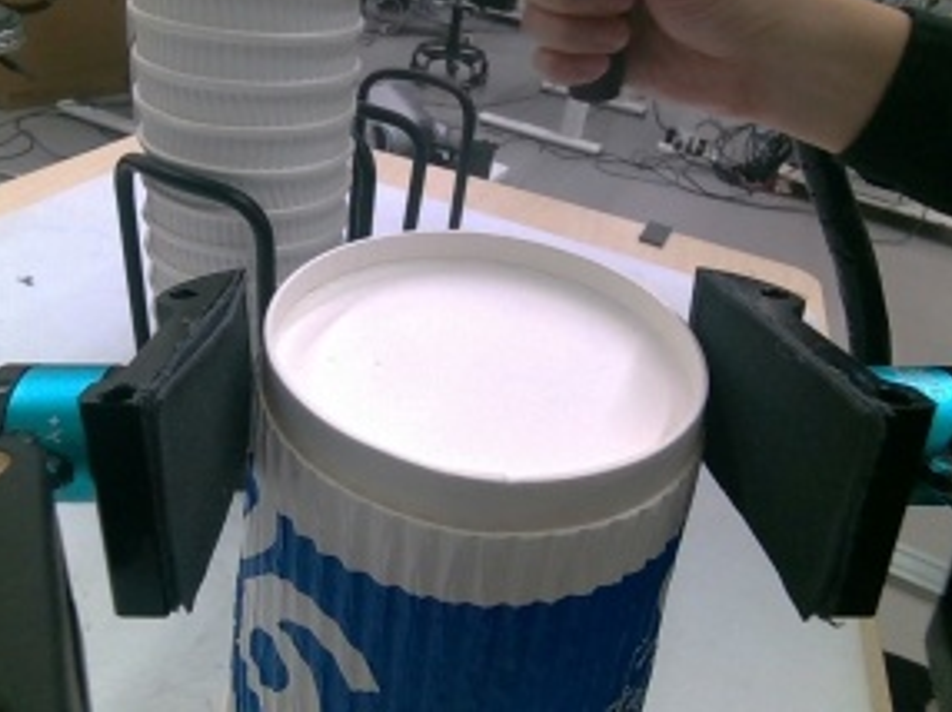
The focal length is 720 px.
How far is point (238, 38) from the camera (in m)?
0.214
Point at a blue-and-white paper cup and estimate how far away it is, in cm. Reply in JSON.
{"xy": [477, 460], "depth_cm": 7.5}
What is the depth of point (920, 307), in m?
1.944
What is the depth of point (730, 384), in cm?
9.3
